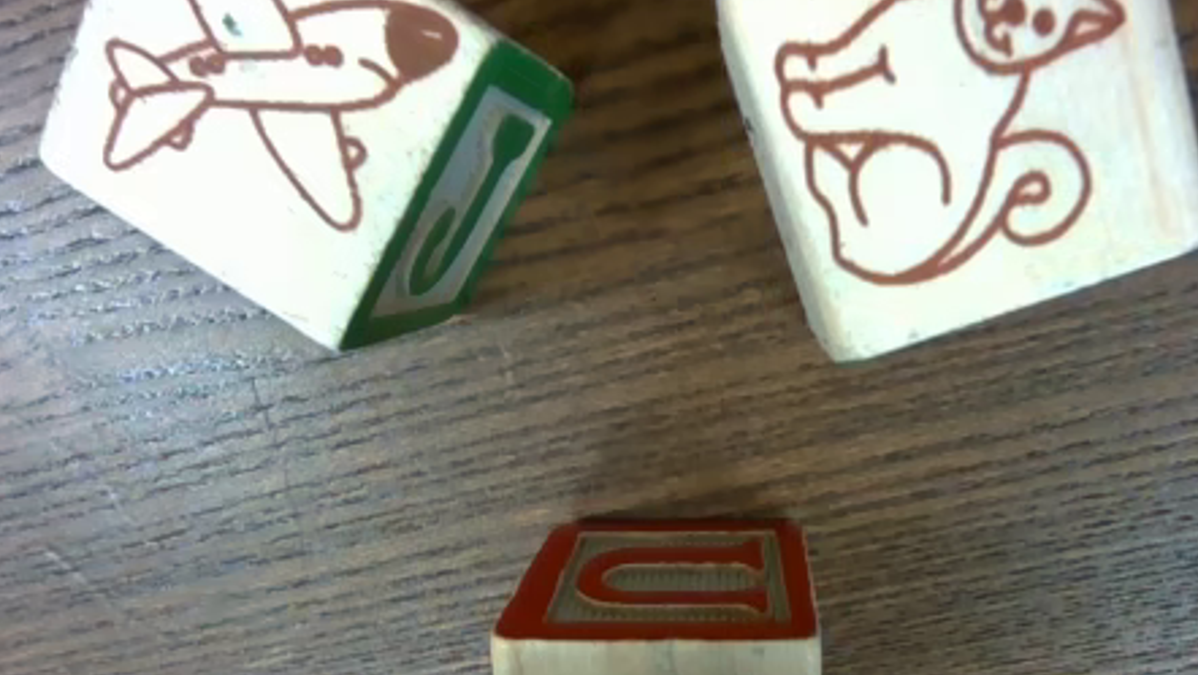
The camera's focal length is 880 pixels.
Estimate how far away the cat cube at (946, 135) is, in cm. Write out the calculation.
True size ≈ 3.1 cm
Opposite edges: (762, 176), (1183, 84)
Apparent size = sqrt((1183 - 762)^2 + (176 - 84)^2) = 431 px
Distance from the camera = focal length * true size / apparent size = 880 * 3.1 / 431 = 6.3 cm
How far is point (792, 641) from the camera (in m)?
0.077
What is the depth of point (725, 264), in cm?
9.9
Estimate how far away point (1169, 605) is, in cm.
10.4
